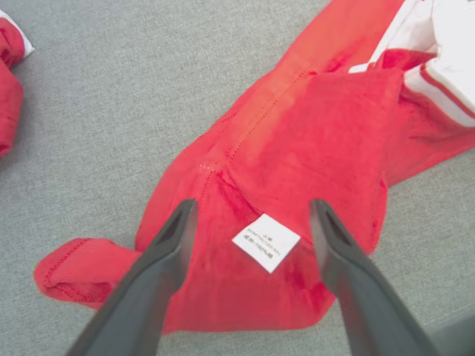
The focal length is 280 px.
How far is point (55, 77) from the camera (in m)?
0.24
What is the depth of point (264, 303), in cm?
16.9
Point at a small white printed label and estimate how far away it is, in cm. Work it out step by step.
Location: (267, 242)
Endpoints: (249, 224), (286, 256)
Size in the image = sqrt((286 - 249)^2 + (256 - 224)^2) = 49 px
Actual size ≈ 2.6 cm
Depth = focal length * actual size / size in the image = 280 * 2.6 / 49 = 14.9 cm
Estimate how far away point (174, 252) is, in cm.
7.9
